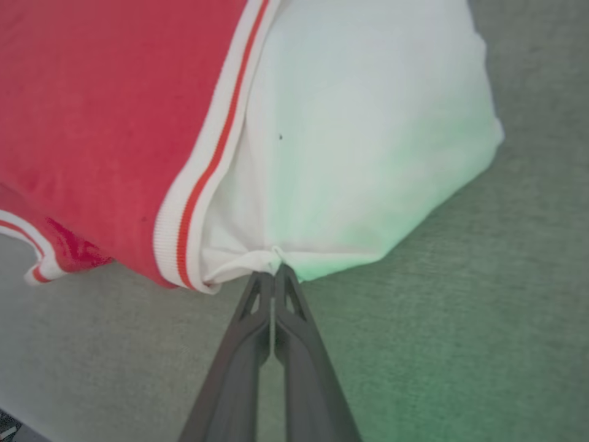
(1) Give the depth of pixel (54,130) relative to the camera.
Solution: about 15.9 centimeters
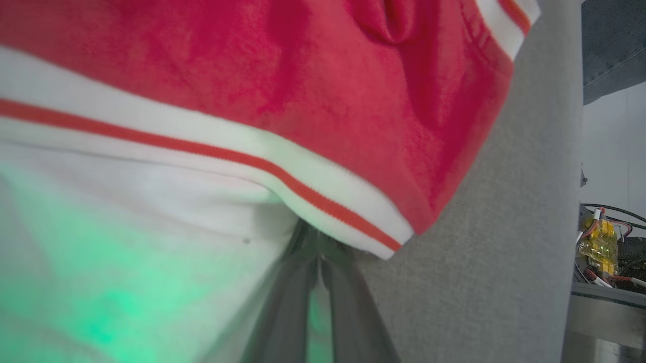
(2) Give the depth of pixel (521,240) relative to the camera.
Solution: about 11.4 centimeters
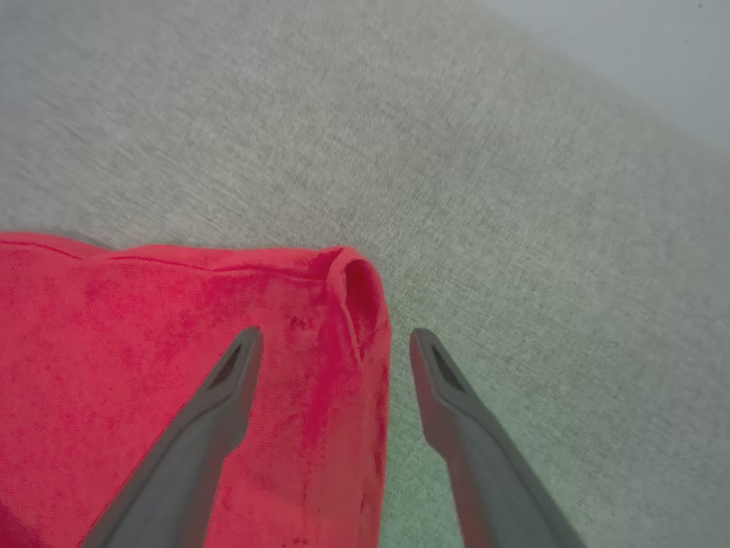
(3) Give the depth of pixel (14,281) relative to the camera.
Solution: about 12.7 centimeters
